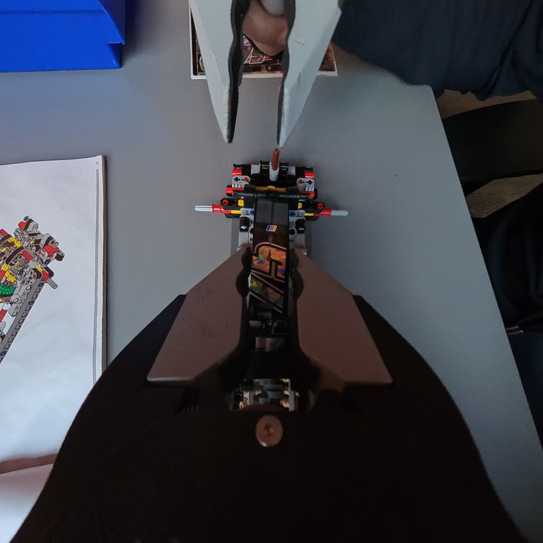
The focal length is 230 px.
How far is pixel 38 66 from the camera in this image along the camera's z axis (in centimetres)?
23.2

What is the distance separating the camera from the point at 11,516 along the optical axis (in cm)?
14.3

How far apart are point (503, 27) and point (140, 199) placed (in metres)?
0.384

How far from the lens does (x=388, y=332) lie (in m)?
0.078

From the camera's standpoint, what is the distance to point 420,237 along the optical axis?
22.1cm

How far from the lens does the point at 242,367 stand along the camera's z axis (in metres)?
0.076

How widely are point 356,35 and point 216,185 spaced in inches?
7.91

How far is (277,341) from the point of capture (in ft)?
0.459

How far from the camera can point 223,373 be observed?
6.8cm

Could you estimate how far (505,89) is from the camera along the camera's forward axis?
0.851 ft

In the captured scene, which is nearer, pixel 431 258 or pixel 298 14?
pixel 298 14

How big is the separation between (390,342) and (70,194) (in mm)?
278

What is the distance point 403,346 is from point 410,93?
310 mm

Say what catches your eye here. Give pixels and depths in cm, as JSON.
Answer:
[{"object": "brick model", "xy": [271, 223], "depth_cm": 15.0}, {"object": "blue box", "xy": [58, 35], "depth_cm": 20.7}]

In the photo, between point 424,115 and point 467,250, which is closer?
point 467,250

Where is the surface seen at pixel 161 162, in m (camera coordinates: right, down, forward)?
(-0.109, -0.107, 0.224)

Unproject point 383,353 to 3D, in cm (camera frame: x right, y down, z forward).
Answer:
(3.5, 2.6, 7.1)
